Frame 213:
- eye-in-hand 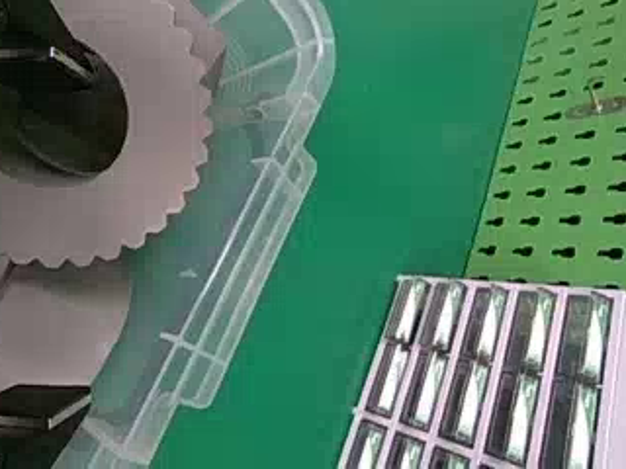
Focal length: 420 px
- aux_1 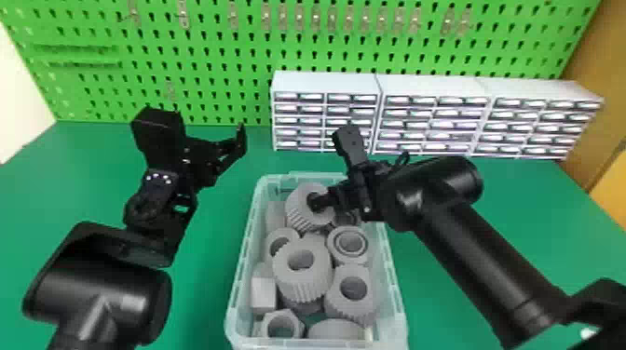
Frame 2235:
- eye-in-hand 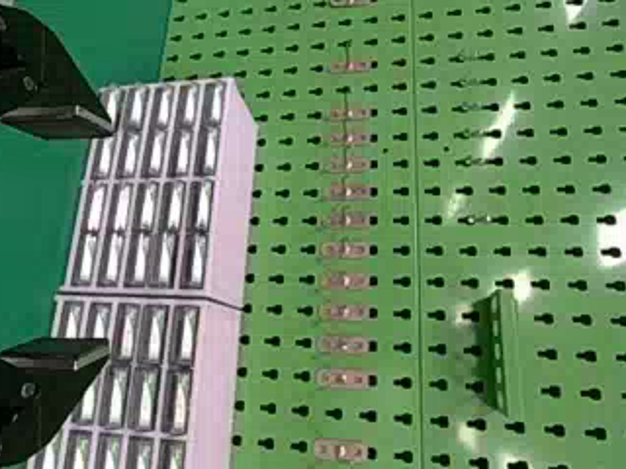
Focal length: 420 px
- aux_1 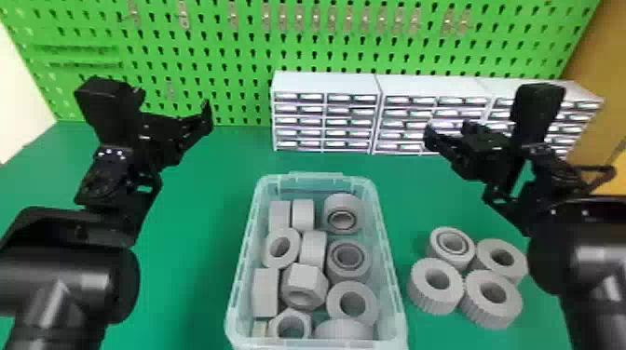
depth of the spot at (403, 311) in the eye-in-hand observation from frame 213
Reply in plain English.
The camera sees the spot at (403, 311) in the eye-in-hand observation from frame 213 at a depth of 466 millimeters.
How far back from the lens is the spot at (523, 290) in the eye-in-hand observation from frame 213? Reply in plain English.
The range from the camera to the spot at (523, 290) in the eye-in-hand observation from frame 213 is 413 millimeters.
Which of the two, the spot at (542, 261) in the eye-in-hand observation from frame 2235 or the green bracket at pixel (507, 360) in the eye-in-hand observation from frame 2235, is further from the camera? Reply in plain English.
Comparing how far the spot at (542, 261) in the eye-in-hand observation from frame 2235 and the green bracket at pixel (507, 360) in the eye-in-hand observation from frame 2235 are from the camera, the farther is the spot at (542, 261) in the eye-in-hand observation from frame 2235.
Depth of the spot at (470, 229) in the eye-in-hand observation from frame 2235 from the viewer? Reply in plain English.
The spot at (470, 229) in the eye-in-hand observation from frame 2235 is at a depth of 669 millimeters.
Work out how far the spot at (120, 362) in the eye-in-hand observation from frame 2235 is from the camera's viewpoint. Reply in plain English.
The spot at (120, 362) in the eye-in-hand observation from frame 2235 is at a depth of 523 millimeters.
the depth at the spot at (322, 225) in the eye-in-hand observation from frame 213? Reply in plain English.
From the lens, the spot at (322, 225) in the eye-in-hand observation from frame 213 is about 428 millimeters away.
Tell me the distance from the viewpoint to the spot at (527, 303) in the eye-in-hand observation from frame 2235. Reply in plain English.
Along the camera's viewing axis, the spot at (527, 303) in the eye-in-hand observation from frame 2235 is 629 millimeters out.
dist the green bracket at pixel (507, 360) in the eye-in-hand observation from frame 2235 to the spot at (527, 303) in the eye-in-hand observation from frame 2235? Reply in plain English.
A string stretched from the green bracket at pixel (507, 360) in the eye-in-hand observation from frame 2235 to the spot at (527, 303) in the eye-in-hand observation from frame 2235 would measure 119 millimeters.
